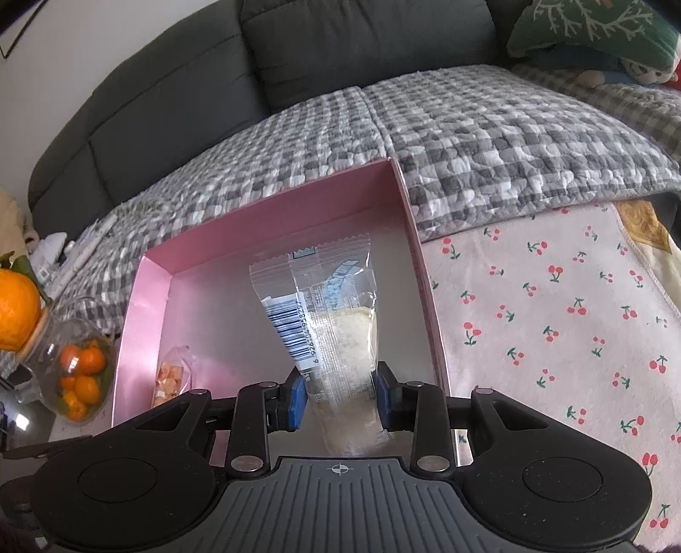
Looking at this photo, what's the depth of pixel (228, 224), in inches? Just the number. 9.9
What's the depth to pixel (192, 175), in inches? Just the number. 21.9
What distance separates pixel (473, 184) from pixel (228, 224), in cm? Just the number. 20.7
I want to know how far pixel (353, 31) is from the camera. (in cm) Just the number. 49.0
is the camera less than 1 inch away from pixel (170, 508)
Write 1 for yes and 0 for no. 0
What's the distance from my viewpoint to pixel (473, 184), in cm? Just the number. 23.8
